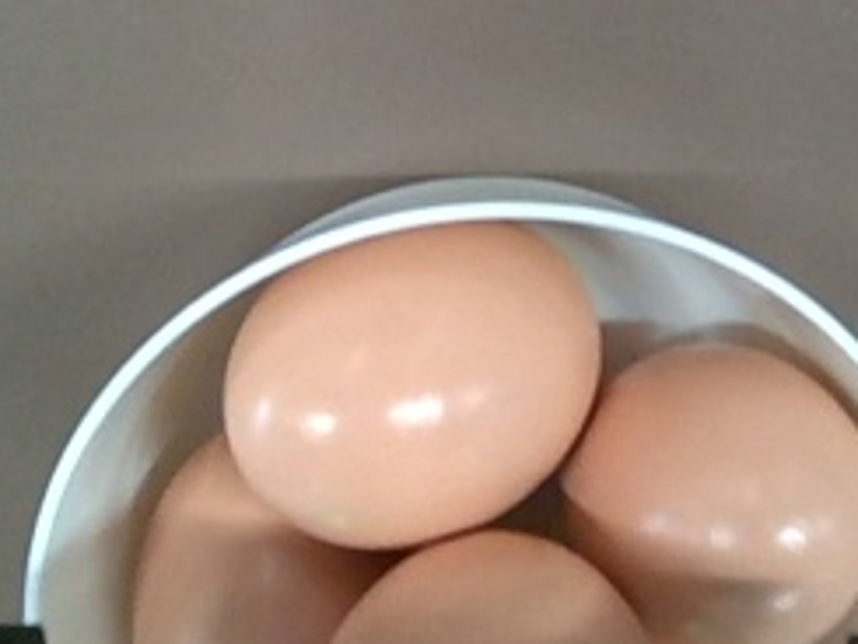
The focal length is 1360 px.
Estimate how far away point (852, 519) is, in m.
0.173
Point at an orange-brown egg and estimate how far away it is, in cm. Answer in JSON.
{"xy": [411, 372], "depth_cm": 16.0}
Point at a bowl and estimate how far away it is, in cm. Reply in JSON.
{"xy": [667, 285], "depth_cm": 18.9}
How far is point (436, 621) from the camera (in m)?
0.155
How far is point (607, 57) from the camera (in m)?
0.197
